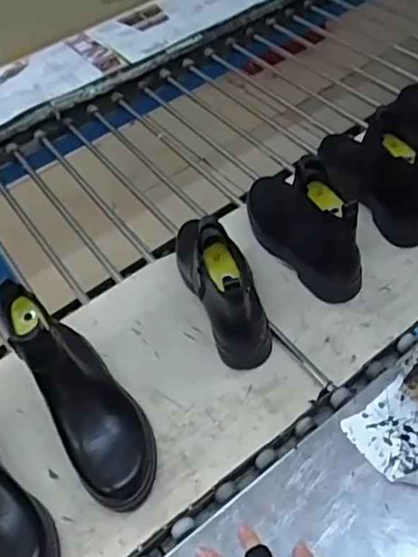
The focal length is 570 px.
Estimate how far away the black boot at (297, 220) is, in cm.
78.1
